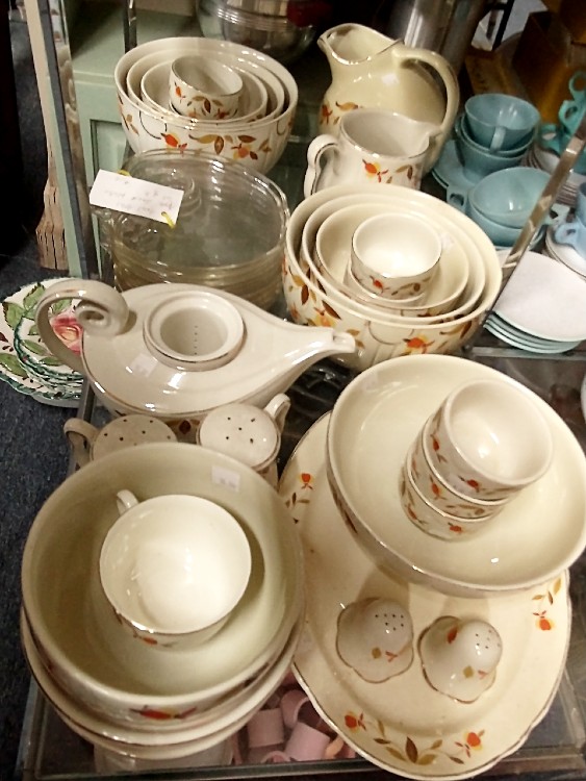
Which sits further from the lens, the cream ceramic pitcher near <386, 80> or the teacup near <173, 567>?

The cream ceramic pitcher.

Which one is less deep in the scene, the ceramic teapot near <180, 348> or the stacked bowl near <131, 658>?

The stacked bowl.

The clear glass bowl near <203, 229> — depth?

112.6 cm.

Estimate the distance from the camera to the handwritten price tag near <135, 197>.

105.3 cm.

